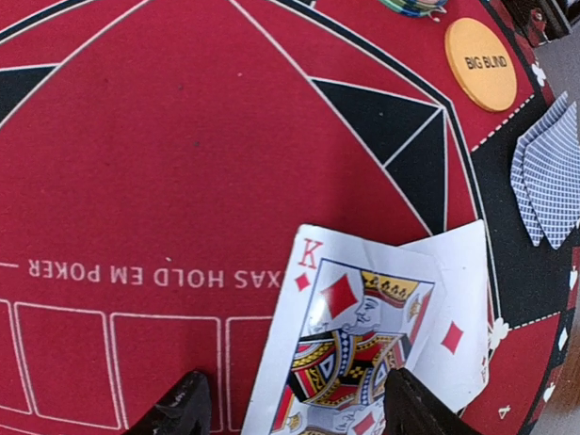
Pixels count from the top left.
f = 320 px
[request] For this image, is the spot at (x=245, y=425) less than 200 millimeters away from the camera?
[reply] yes
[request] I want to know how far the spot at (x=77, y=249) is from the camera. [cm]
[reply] 8.3 centimeters
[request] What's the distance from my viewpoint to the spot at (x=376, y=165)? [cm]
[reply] 10.8 centimeters
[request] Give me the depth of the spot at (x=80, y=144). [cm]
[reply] 8.3 centimeters
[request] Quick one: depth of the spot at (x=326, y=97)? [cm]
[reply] 10.3 centimeters
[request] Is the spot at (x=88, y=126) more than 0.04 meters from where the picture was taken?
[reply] yes
